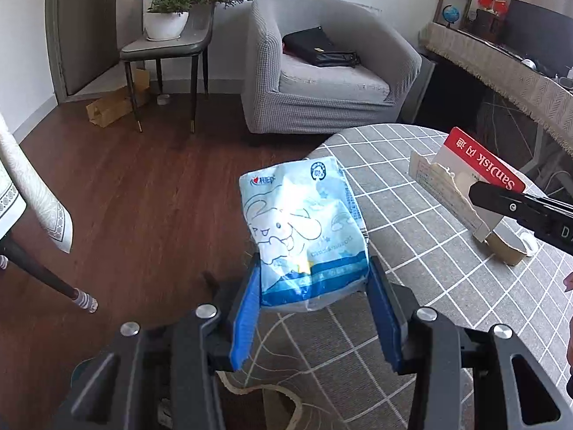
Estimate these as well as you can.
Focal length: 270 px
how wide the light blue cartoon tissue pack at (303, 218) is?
Close to 5.1 centimetres.
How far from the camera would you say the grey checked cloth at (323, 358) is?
I'd estimate 14.4 centimetres.
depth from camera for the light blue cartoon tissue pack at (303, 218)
Depth: 12.3 centimetres.
